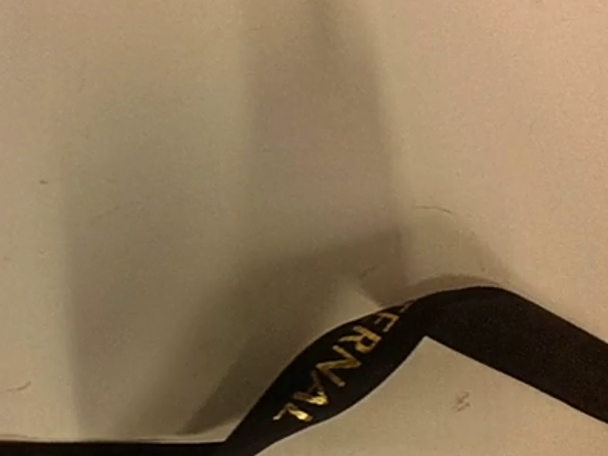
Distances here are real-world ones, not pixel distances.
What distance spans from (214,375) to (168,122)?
0.09 m

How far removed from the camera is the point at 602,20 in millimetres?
175

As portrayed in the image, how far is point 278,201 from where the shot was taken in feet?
0.56

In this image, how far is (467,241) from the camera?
0.17m

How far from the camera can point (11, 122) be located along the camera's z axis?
17.5 cm

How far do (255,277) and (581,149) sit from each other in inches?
4.82

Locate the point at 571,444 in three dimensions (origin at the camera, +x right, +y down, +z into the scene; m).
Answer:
(0.096, 0.073, 0.160)

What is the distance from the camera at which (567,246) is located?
16.7cm

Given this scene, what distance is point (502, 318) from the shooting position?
163 mm

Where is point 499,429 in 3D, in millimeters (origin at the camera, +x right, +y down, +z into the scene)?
(67, 65, 161)

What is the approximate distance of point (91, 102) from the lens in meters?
0.17

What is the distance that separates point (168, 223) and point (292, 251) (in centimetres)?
4.2

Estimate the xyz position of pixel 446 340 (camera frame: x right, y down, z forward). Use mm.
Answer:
(46, 35, 164)

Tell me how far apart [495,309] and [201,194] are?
4.04 inches

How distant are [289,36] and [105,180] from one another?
0.08m

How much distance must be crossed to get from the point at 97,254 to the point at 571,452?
0.18 m

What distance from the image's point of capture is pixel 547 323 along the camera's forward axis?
16.4 centimetres

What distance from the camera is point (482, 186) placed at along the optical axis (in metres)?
0.17
